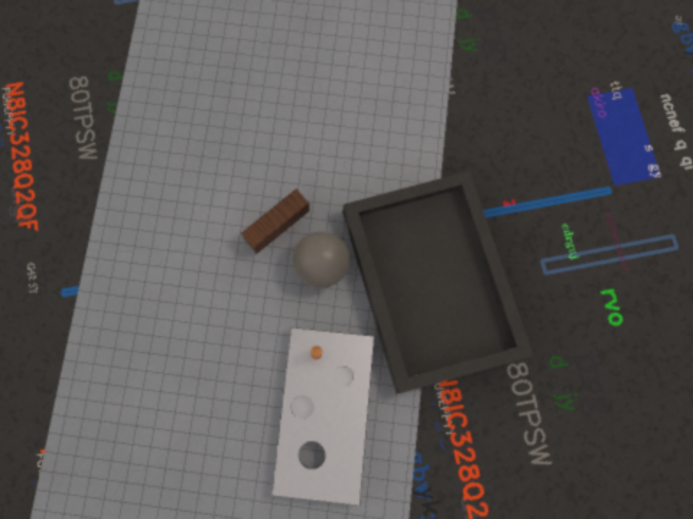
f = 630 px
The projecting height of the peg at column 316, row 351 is 2.2 centimeters.
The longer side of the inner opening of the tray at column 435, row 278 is 12.0 centimeters.
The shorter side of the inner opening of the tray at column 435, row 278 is 7.7 centimeters.
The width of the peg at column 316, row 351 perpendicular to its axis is 0.8 centimeters.
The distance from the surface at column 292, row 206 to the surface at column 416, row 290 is 10.6 centimeters.
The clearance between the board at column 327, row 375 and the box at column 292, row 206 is 6.1 centimeters.
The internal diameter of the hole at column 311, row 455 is 1.8 centimeters.
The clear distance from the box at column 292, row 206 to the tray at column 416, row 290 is 2.4 centimeters.
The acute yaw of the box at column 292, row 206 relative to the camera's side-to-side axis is 41 deg.
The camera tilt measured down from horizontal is 78 deg.
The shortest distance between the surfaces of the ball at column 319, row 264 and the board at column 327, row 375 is 2.9 centimeters.
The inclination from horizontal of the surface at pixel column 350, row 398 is 0 deg.
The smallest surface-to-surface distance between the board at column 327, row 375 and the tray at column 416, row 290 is 0.5 centimeters.
